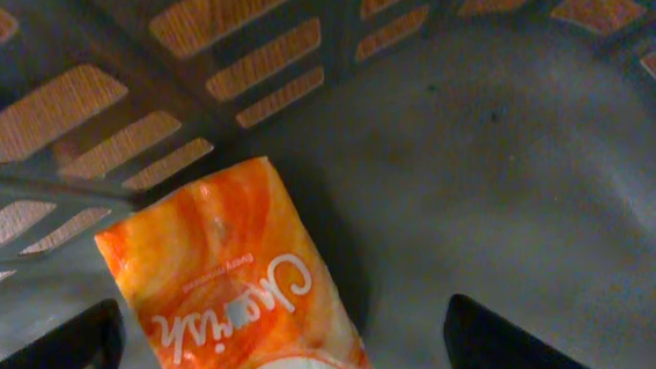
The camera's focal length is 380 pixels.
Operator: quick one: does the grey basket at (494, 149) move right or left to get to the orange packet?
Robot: left
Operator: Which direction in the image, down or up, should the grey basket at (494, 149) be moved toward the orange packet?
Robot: down
